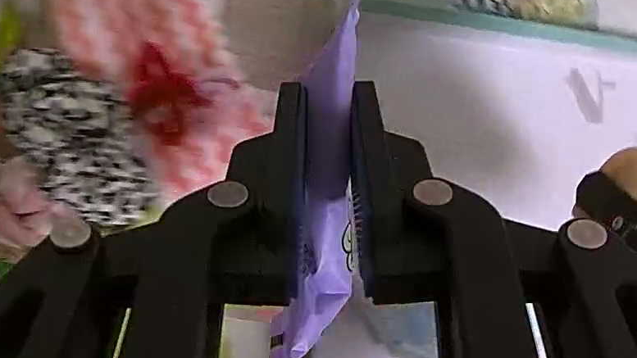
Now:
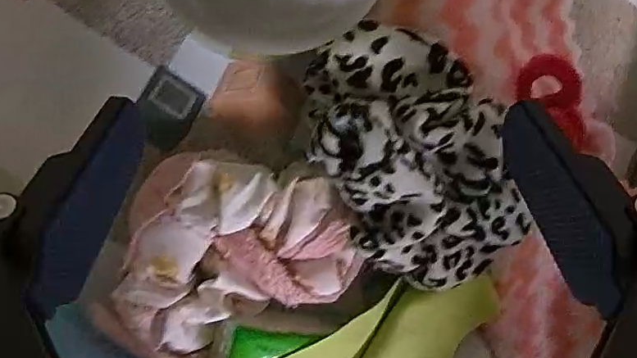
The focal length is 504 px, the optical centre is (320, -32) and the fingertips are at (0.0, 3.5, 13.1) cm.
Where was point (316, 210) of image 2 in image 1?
[24, 177]
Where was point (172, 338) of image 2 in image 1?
out of view
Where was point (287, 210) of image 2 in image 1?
[9, 181]
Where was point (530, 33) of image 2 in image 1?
[171, 37]
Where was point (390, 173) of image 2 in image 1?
[27, 131]
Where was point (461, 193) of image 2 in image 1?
[84, 142]
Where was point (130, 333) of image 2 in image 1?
out of view
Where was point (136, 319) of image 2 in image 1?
out of view
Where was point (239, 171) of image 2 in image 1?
out of view
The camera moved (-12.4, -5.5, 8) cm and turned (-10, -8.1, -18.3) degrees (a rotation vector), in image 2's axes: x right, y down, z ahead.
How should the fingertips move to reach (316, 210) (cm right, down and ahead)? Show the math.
Same point in image 1: (24, 177)
Lens distortion: too large to triangulate
Depth by eye ≈ 13.8 cm
Right of the camera ≈ -0.1 cm
Down from the camera ≈ 7.2 cm
Offset = (right, down, depth) - fingertips = (-0.1, 7.2, 13.8) - (0.0, 3.5, 13.1) = (-0.1, 3.7, 0.7) cm
Is that point where the fingertips would close? no
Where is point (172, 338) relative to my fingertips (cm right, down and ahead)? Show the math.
Same point in image 1: out of view, so can't triangulate
Depth by eye ≈ 12.1 cm
Right of the camera ≈ -4.6 cm
Down from the camera ≈ 11.6 cm
Offset = (right, down, depth) - fingertips = (-4.6, 11.6, 12.1) - (0.0, 3.5, 13.1) = (-4.6, 8.1, -1.0) cm
Is that point where the fingertips would close? no
